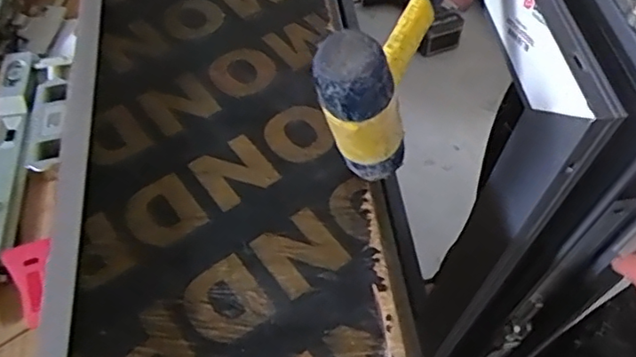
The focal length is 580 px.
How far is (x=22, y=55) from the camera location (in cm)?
29.2

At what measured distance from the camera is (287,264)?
24.9 cm

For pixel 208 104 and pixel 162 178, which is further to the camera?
pixel 208 104

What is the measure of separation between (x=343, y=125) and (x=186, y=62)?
0.129 meters

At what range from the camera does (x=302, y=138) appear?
28.7 cm

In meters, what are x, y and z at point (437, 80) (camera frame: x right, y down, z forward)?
(0.321, -0.264, 1.544)

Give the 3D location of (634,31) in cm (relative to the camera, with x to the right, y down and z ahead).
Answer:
(13.5, -6.3, 24.4)

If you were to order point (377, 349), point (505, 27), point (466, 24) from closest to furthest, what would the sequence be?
1. point (377, 349)
2. point (505, 27)
3. point (466, 24)

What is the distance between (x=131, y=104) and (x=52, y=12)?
0.078 m

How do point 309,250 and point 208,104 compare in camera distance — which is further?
point 208,104

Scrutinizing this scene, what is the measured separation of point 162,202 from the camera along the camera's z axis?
0.264m

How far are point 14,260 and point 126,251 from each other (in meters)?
0.042

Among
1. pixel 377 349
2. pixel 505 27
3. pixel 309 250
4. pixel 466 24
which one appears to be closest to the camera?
pixel 377 349

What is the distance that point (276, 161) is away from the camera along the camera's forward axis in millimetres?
278

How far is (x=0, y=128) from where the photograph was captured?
10.85 inches

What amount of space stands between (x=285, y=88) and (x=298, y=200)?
69 millimetres

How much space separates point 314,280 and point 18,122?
160 mm

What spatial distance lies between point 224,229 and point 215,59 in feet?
0.351

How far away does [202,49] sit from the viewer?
0.321 m

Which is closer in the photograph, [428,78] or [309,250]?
[309,250]

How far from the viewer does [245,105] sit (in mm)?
298

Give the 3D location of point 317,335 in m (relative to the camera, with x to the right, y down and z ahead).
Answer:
(0.000, 0.062, 0.232)

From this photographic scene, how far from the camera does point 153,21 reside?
0.331 metres
